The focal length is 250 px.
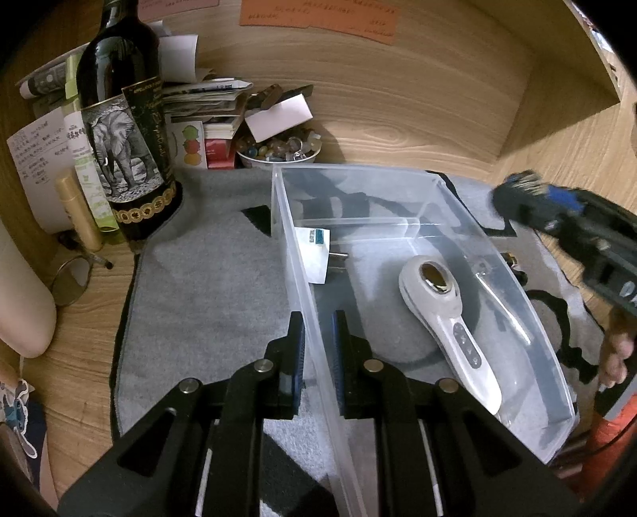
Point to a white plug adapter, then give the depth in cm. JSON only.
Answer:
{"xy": [317, 255], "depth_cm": 17.3}

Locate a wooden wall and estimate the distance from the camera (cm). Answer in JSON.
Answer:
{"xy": [398, 100], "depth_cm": 30.6}

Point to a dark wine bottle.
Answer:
(124,131)

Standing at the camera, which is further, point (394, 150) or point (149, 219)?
point (394, 150)

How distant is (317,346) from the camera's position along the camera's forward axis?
0.092 m

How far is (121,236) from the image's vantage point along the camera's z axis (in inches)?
8.02

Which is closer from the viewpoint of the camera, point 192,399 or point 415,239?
point 192,399

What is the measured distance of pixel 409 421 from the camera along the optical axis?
51 mm

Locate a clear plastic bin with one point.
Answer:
(530, 302)

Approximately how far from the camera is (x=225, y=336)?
0.158 m

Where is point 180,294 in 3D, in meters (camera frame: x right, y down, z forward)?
(-0.111, 0.030, 0.172)

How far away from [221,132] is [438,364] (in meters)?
0.289

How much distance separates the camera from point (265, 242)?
0.718 ft

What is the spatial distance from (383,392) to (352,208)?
0.178m

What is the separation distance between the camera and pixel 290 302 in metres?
0.173

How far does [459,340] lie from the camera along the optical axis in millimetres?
157

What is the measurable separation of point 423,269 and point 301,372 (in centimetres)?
13.6

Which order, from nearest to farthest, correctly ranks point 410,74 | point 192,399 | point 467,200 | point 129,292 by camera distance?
1. point 192,399
2. point 129,292
3. point 410,74
4. point 467,200

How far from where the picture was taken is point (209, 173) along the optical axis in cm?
22.8

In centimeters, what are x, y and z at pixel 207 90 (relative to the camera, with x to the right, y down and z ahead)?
(-10.7, -16.0, 17.6)

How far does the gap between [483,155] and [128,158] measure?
57.2cm
